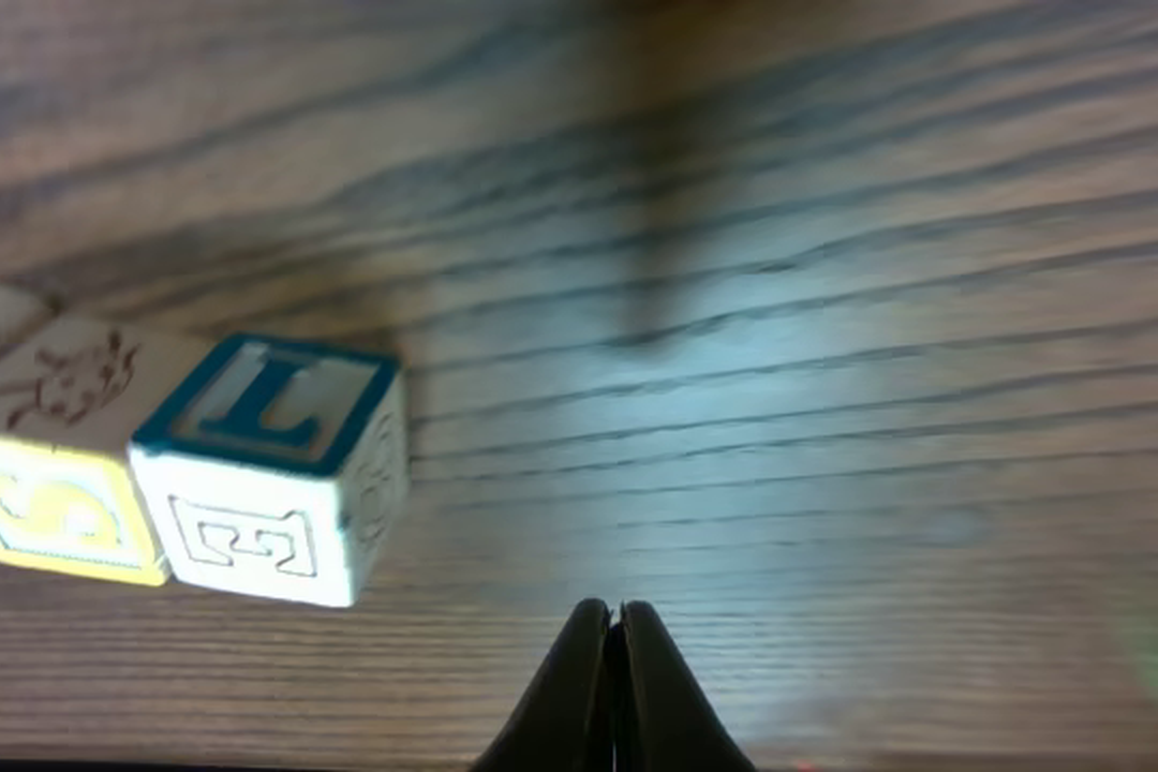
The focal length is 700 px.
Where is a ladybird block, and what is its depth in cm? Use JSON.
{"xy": [39, 421], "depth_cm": 9.8}
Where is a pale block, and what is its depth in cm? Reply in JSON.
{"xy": [271, 447], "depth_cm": 9.8}
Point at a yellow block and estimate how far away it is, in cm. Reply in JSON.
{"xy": [43, 502], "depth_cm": 10.1}
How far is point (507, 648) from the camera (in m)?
0.169
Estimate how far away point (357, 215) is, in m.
0.102
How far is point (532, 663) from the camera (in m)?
0.172
